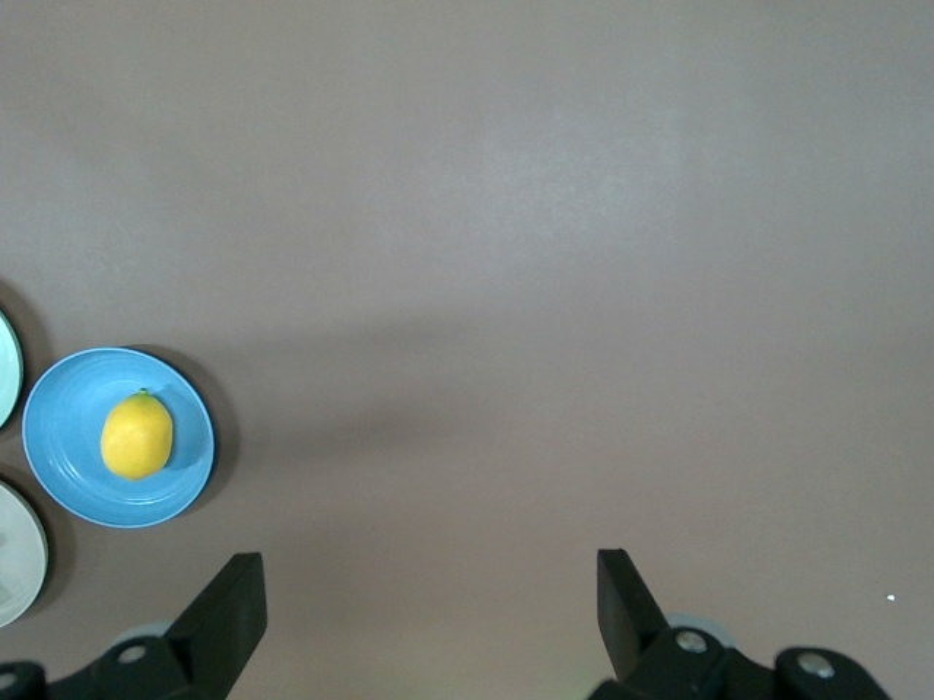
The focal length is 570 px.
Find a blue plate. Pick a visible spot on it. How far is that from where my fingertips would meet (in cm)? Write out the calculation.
Where the fingertips would meet: at (433, 557), depth ≈ 16.4 cm
Blue plate: at (73, 397), depth ≈ 58.6 cm
Ahead = object depth - fingertip depth = 58.6 - 16.4 = 42.2 cm
Right of the fingertips ≈ -40.5 cm
Down from the fingertips ≈ -1.3 cm
Distance = sqrt(ahead^2 + right^2 + down^2) = sqrt(42.2^2 + (-40.5)^2 + (-1.3)^2) = 58.5 cm
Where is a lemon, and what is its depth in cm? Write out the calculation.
Position in the image: (137, 426)
Edges: (124, 477), (151, 395)
Apparent size = sqrt((151 - 124)^2 + (477 - 395)^2) = 86 px
Physical size ≈ 8.3 cm
Depth = focal length * physical size / apparent size = 570 * 8.3 / 86 = 55.0 cm
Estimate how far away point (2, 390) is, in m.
0.574
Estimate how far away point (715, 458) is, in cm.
62.1
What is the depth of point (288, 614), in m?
0.648
